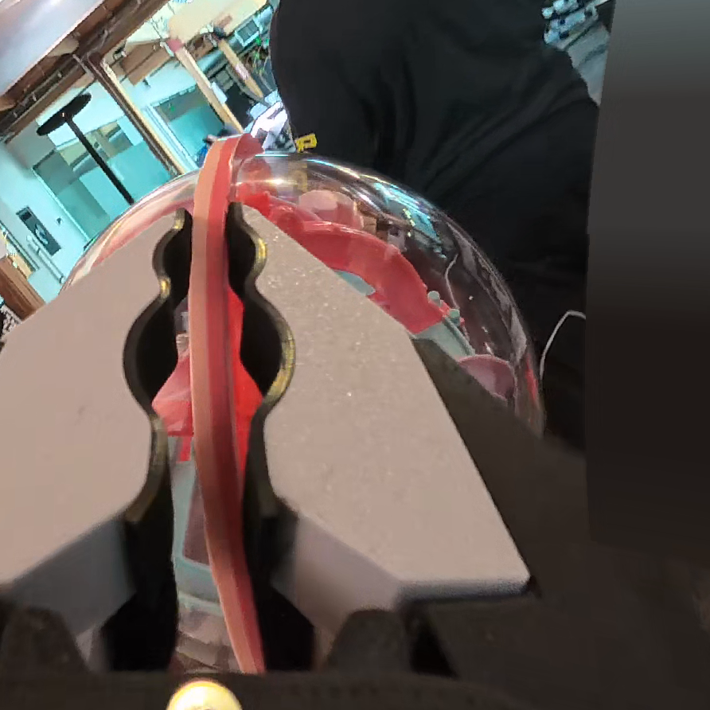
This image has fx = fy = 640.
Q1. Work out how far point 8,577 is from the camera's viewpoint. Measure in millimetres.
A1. 60 millimetres.

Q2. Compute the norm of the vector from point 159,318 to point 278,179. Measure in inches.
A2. 3.3 inches.

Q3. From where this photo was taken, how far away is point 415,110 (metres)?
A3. 1.108 metres.

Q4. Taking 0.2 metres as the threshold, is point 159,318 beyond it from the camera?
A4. No.

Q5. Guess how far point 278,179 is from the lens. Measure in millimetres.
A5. 168 millimetres.

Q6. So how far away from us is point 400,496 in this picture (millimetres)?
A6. 77 millimetres.

